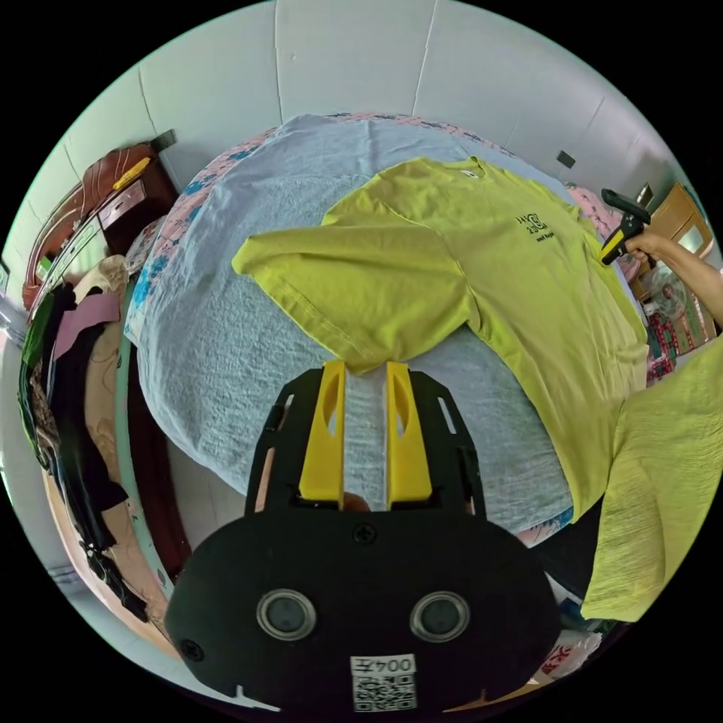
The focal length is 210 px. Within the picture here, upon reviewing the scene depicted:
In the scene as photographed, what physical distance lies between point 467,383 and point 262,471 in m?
0.19

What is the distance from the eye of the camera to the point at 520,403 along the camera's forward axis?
19.4 centimetres

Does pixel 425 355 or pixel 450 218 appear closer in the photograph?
pixel 425 355

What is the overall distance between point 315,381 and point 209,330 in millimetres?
175

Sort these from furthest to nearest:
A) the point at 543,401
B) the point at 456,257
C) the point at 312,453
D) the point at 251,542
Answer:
the point at 456,257
the point at 543,401
the point at 312,453
the point at 251,542

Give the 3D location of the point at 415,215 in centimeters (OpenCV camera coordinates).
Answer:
(7.1, -21.3, 25.0)

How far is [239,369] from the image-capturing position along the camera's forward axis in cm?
18.5

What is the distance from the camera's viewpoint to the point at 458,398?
0.19 meters

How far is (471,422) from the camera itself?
18.6 centimetres

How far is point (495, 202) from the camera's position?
0.29 m

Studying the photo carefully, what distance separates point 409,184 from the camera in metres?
0.27

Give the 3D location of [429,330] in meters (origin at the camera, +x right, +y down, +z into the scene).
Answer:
(0.061, -0.034, 0.193)

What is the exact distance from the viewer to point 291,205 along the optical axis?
251 mm

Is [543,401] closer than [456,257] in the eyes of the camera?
Yes

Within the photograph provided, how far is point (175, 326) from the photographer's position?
7.00 inches

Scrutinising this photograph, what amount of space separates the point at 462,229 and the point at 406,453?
1.056ft

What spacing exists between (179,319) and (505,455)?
381mm

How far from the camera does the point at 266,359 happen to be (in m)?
0.19

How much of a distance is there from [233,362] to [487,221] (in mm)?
419

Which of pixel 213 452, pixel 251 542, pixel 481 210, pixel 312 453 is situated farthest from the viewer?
pixel 481 210

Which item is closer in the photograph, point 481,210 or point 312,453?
point 312,453

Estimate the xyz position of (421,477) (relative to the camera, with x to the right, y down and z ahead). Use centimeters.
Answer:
(1.9, 3.7, 6.5)

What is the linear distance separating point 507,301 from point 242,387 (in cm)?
31.5
